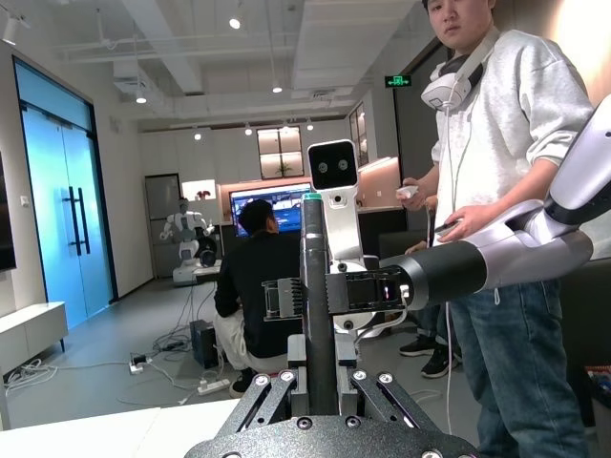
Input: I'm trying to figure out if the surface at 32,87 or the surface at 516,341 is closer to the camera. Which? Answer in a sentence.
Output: It looks like the surface at 516,341 is nearer.
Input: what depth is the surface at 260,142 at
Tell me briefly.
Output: About 646 centimetres from the camera.
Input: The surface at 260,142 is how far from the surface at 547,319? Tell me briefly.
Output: Looks like 600 centimetres.
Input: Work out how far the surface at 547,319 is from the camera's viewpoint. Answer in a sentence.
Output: The depth is 87 centimetres.
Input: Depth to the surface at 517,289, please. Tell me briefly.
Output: About 87 centimetres from the camera.
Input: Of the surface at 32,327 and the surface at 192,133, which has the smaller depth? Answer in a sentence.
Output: That would be the surface at 32,327.
